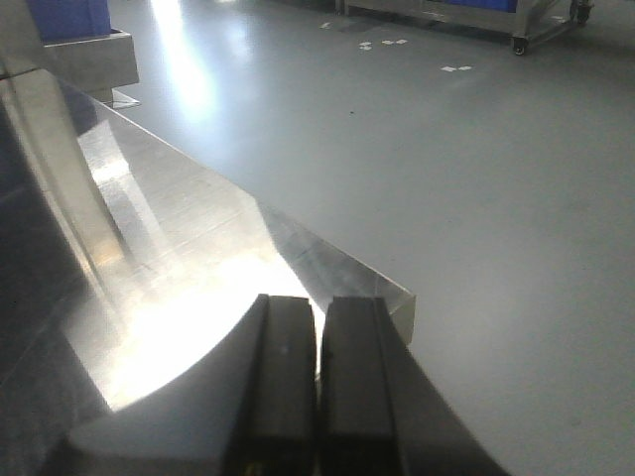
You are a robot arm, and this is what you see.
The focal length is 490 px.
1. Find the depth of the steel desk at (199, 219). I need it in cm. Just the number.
36.5
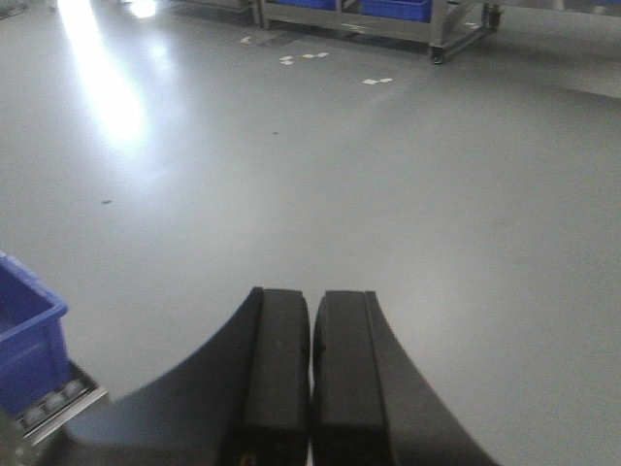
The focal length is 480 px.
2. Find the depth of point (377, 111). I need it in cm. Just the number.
221.9
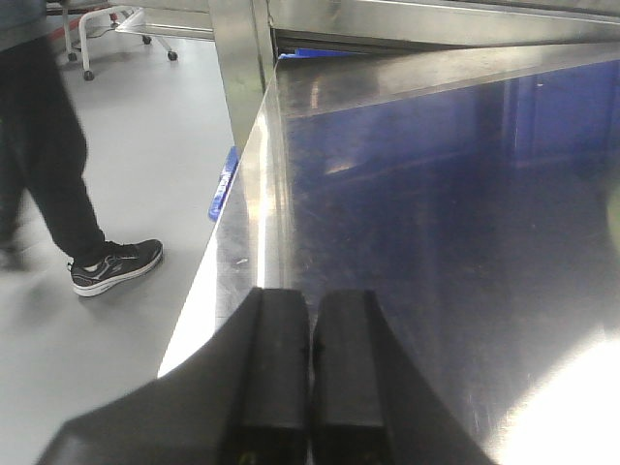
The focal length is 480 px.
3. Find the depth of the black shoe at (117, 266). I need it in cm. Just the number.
148.2
